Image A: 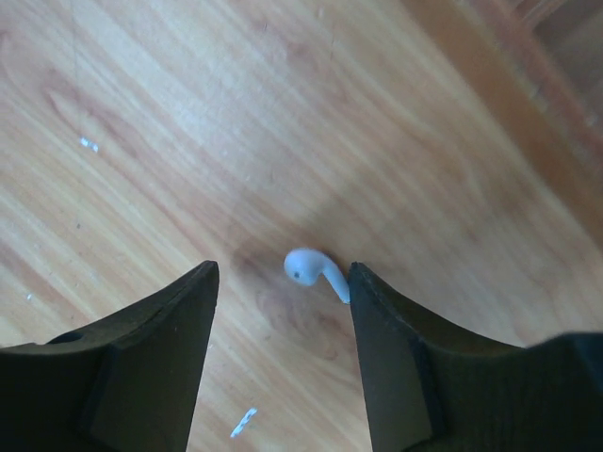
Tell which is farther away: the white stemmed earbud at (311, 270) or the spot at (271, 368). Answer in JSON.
{"answer": "spot at (271, 368)"}
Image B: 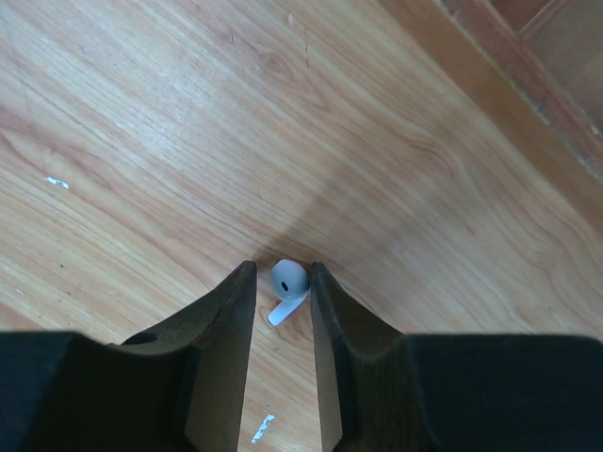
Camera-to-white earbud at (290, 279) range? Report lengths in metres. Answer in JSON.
{"answer_m": 0.150}
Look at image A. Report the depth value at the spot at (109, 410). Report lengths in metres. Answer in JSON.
{"answer_m": 0.064}
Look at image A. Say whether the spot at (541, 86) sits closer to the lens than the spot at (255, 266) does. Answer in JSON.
{"answer": true}
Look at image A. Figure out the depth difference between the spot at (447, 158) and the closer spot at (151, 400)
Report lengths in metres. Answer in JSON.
{"answer_m": 0.048}
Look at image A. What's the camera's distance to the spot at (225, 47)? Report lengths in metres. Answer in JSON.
{"answer_m": 0.134}
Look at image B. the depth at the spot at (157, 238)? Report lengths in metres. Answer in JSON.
{"answer_m": 0.153}
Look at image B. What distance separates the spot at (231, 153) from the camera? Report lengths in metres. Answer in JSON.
{"answer_m": 0.135}
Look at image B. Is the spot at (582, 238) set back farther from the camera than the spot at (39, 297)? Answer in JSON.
{"answer": false}
